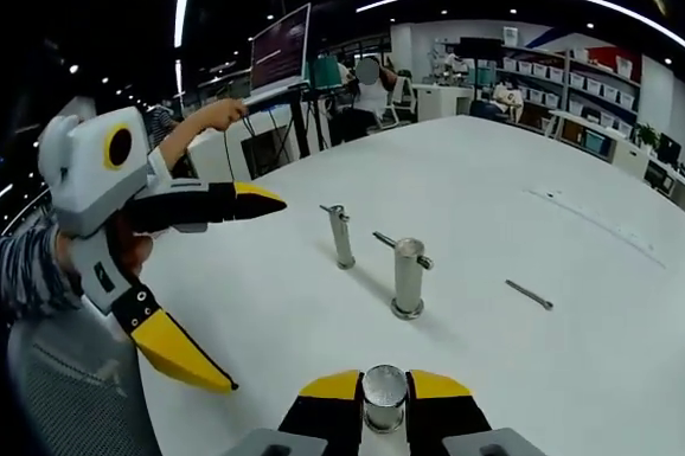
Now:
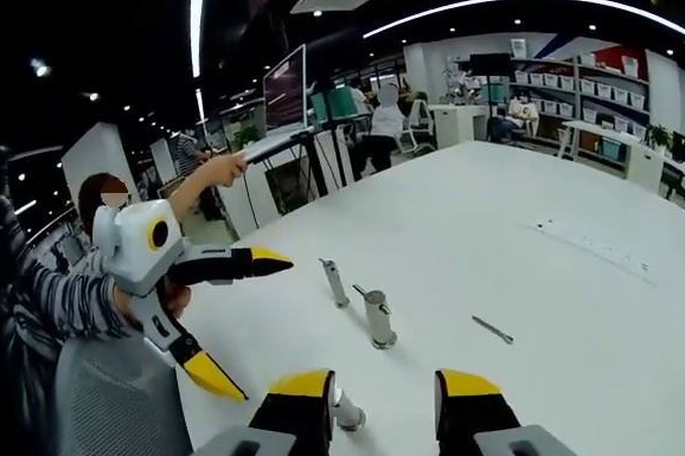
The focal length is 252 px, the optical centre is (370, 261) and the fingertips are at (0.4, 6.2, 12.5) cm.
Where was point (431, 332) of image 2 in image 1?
[463, 298]
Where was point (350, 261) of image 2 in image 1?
[356, 211]
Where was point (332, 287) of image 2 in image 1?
[336, 242]
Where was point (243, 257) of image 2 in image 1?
[223, 193]
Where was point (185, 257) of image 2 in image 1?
[149, 192]
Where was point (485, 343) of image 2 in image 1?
[522, 310]
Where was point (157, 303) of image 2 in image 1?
[104, 248]
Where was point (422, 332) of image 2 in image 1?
[452, 298]
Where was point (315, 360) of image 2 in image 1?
[317, 333]
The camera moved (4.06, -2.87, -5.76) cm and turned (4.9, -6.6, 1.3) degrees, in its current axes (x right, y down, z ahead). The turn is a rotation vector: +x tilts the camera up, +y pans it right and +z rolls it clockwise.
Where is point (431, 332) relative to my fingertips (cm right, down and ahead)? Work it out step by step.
Match in image 1: (463, 298)
Lens distortion: small
Corrected for the turn = (463, 298) rotated by (-4.9, 6.6, -1.3) degrees = (501, 320)
Parallax in x = 501 - 431 = 70 px
Pixels from centre = 501 - 370 = 131 px
Depth = (focal length * move right - pixels from centre * move ahead) / parallax = (252 * 4.06 - 131 * (-5.76)) / 70 = (1023.12 - (-754.56)) / 70 = 1777.68 / 70 = 25.4 cm
Right of the camera ~ 6.5 cm
Down from the camera ~ 7.5 cm
From the fingertips = (right, down, depth) - fingertips = (6.5, 7.5, 25.4) - (0.4, 6.2, 12.5) = (6.1, 1.3, 12.9) cm
Would the fingertips close on that exact spot? no
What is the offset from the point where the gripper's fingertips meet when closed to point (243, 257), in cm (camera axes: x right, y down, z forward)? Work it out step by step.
Match in image 1: (223, 193)
Lens distortion: too large to triangulate
Depth by eye ~ 23.6 cm
Right of the camera ~ -13.1 cm
Down from the camera ~ -0.4 cm
From the fingertips = (right, down, depth) - fingertips = (-13.1, -0.4, 23.6) - (0.4, 6.2, 12.5) = (-13.5, -6.6, 11.1) cm
Would the fingertips close on that exact spot? no
